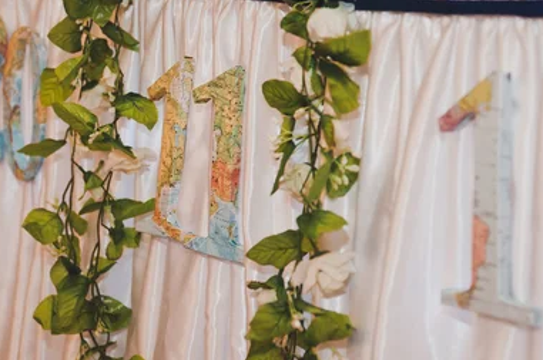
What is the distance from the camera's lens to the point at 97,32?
4.89 ft

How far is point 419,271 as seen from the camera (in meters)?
1.06

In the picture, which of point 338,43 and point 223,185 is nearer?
point 338,43

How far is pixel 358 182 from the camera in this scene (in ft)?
3.69

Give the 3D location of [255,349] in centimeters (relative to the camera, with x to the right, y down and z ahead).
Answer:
(-2, 24, 118)

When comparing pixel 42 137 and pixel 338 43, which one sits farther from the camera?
pixel 42 137

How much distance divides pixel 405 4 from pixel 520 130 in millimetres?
227

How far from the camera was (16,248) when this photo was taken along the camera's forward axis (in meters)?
1.68

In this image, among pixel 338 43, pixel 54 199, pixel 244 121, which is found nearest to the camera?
pixel 338 43

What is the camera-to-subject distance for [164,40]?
1.40 metres

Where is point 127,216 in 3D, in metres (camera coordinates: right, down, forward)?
(-0.24, 0.06, 1.40)

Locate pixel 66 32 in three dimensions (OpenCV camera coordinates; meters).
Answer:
(-0.34, -0.25, 1.41)

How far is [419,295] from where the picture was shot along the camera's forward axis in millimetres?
1064

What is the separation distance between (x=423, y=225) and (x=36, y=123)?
846mm

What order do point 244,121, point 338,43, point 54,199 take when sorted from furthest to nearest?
point 54,199 > point 244,121 > point 338,43

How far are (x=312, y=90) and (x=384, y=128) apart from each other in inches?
4.2

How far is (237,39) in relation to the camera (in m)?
1.29

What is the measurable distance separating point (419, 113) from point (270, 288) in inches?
12.6

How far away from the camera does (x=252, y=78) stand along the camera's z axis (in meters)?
1.24

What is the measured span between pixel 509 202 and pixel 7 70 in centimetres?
105

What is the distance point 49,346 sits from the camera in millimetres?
1582

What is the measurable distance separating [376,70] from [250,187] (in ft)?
0.89

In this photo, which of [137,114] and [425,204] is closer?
[425,204]
